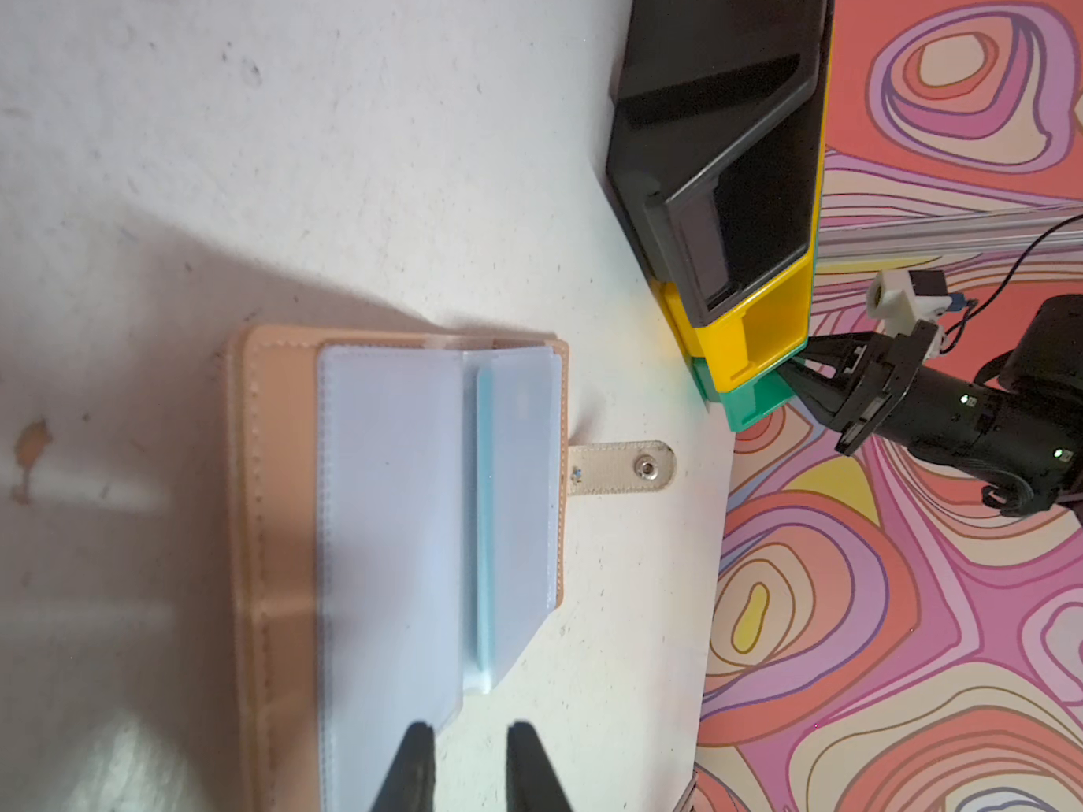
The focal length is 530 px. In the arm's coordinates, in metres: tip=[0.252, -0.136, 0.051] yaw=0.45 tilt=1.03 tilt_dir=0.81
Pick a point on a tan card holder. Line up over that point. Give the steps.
Tan card holder: pixel (275, 564)
Where the gripper would land: (359, 712)
Error right in the image ~ -0.017 m
Error up in the image ~ 0.035 m
Image right, in the arm's axes = (cos(yaw), sin(yaw)) = (cos(0.45), sin(0.45)) = (0.900, 0.435)
Image up, in the arm's axes = (-sin(yaw), cos(yaw)) = (-0.435, 0.900)
Move = error right * image right + error up * image up = -0.017 * (0.900, 0.435) + 0.035 * (-0.435, 0.900) = (-0.031, 0.024) m
Target = tip + move = (0.252, -0.136) + (-0.031, 0.024) = (0.221, -0.112) m
Distance to move = sqrt((-0.031)**2 + 0.024**2) = 0.039 m
Lined up before moving (within 0.02 m)? 0.039 >= 0.02, so no
